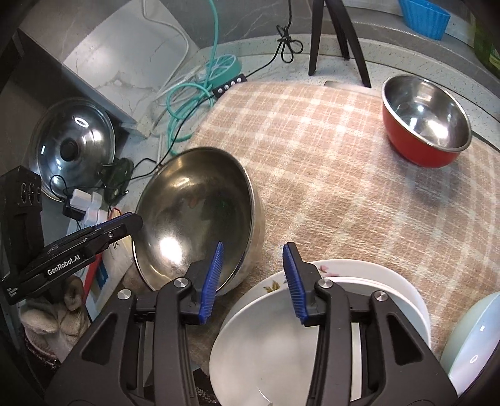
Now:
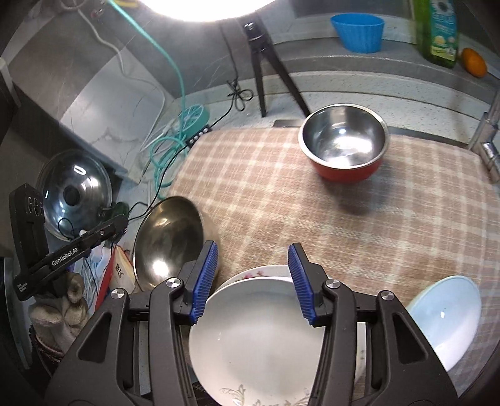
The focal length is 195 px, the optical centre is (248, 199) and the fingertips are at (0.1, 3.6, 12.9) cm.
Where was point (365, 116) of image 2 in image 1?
[446, 99]
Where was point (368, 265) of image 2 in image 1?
[435, 267]
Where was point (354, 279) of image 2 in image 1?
[420, 281]
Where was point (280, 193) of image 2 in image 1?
[344, 162]
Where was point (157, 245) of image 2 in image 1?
[168, 214]
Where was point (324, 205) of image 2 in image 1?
[397, 188]
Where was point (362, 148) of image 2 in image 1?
[438, 133]
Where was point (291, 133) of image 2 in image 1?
[352, 96]
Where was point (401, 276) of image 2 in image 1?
[460, 283]
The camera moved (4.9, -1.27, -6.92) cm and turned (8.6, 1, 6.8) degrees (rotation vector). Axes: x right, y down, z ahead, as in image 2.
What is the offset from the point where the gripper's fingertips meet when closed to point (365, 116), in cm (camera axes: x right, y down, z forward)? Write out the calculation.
Same point in image 1: (446, 99)
Lens distortion: too large to triangulate
Estimated depth ≈ 18.6 cm
Right of the camera ≈ 14.0 cm
Down from the camera ≈ -10.0 cm
From the fingertips = (right, down, depth) - fingertips = (14.0, -10.0, 18.6) - (0.1, 3.6, 12.9) = (13.9, -13.6, 5.7) cm
Would closing now pinch that exact spot? no
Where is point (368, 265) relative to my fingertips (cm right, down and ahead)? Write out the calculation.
Same point in image 1: (435, 267)
Lens distortion: too large to triangulate
Estimated depth ≈ 16.7 cm
Right of the camera ≈ 12.6 cm
Down from the camera ≈ 7.0 cm
From the fingertips = (right, down, depth) - fingertips = (12.6, 7.0, 16.7) - (0.1, 3.6, 12.9) = (12.5, 3.4, 3.8) cm
Would closing now pinch that exact spot? no
